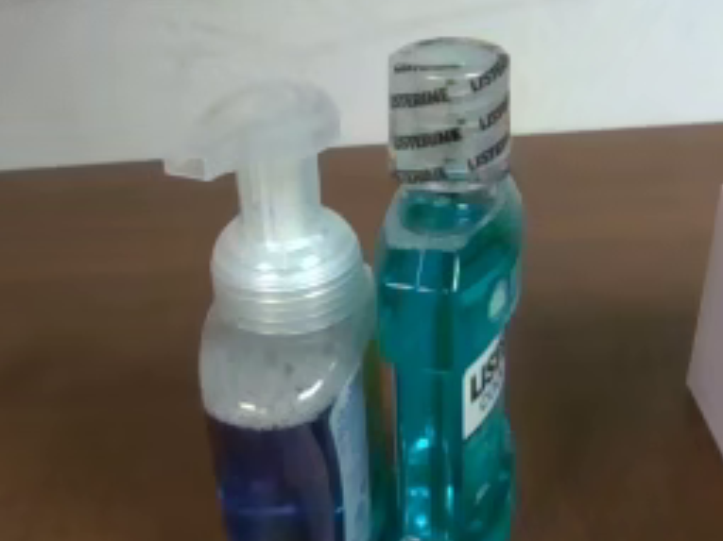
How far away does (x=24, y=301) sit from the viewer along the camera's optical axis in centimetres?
47.3

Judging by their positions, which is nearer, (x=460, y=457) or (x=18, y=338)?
(x=460, y=457)

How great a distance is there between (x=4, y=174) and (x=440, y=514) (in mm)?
455

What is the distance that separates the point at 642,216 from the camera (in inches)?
20.63

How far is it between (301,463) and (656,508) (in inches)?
5.90

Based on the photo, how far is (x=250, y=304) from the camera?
0.792 feet

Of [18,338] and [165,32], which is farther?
[165,32]

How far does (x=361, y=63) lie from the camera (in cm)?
60.2

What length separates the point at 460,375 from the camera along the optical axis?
0.255 metres

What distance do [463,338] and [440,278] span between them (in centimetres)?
1.9

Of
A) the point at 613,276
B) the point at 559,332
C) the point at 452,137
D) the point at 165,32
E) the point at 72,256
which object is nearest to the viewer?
the point at 452,137

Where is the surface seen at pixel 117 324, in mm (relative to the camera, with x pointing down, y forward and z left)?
(26, 451, 120)

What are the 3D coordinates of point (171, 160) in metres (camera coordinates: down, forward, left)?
(-0.074, 0.609, 0.127)

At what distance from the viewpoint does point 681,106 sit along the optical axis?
63.0 cm

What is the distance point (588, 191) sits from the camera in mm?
553

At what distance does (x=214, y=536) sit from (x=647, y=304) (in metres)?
0.236

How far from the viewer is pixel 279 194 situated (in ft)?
0.776

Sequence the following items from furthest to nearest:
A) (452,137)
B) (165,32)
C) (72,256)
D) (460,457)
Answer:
(165,32) → (72,256) → (460,457) → (452,137)

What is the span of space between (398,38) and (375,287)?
0.375 metres

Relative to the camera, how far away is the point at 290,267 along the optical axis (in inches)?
9.53

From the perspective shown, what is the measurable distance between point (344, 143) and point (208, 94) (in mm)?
97

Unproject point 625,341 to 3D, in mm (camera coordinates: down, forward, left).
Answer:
(32, 420, -119)

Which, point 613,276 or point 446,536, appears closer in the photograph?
point 446,536
